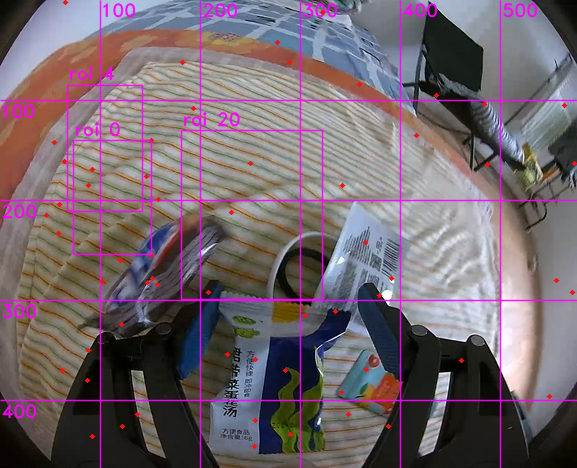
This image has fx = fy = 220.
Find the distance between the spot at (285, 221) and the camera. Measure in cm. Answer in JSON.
{"result_cm": 14.3}
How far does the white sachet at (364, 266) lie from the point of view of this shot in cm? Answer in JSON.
{"result_cm": 13.4}
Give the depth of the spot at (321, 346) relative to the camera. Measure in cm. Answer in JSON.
{"result_cm": 9.5}
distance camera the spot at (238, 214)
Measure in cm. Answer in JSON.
{"result_cm": 13.4}
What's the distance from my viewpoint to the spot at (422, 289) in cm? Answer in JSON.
{"result_cm": 16.4}
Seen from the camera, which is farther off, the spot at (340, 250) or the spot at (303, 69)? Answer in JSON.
{"result": "spot at (303, 69)"}
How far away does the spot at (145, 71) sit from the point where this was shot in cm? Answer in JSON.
{"result_cm": 15.8}
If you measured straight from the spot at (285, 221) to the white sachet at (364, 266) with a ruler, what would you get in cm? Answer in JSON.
{"result_cm": 5.8}
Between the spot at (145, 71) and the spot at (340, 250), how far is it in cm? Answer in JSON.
{"result_cm": 26.2}
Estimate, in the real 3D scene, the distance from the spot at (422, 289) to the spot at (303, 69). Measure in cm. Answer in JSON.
{"result_cm": 32.3}
